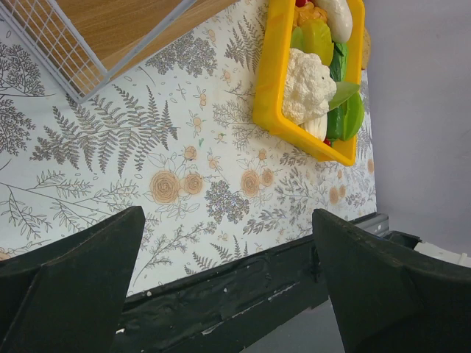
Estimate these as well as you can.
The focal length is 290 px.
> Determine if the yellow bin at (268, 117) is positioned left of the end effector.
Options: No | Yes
No
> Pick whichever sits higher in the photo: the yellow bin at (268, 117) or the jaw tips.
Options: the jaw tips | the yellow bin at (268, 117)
the yellow bin at (268, 117)
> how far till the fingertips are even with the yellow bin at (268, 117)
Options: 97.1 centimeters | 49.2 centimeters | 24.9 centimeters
24.9 centimeters
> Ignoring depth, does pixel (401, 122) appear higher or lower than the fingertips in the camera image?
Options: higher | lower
higher
